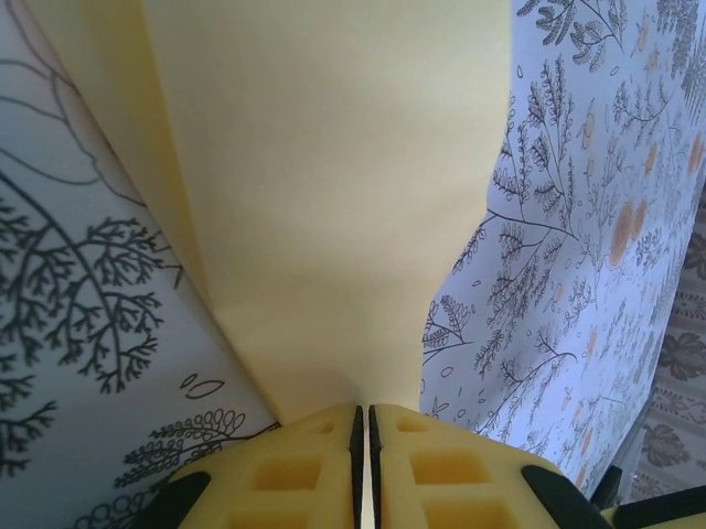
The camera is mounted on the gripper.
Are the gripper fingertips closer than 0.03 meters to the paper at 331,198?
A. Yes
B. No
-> B
